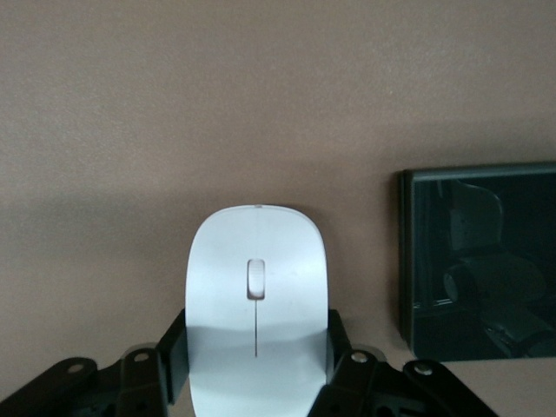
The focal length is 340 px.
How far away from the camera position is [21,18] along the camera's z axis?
0.451 ft

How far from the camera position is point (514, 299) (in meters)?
0.14

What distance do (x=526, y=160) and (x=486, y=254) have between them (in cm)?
4.5

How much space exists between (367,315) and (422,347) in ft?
0.09

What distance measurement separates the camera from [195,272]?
0.432ft

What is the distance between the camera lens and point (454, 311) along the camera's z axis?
0.14m

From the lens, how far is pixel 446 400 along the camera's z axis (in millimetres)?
94

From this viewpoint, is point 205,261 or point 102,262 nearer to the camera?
point 205,261

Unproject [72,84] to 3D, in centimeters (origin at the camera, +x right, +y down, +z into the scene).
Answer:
(-8.8, -5.4, 14.1)

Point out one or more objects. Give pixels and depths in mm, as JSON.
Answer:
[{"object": "white mouse", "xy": [256, 304], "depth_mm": 132}]

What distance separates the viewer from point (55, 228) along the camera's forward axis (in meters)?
0.15

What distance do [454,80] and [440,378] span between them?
0.372 ft

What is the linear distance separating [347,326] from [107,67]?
0.15m

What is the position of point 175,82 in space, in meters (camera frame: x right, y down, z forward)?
(-0.044, -0.054, 0.140)

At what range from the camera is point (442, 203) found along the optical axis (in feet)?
0.43

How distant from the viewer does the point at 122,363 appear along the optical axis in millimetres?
111
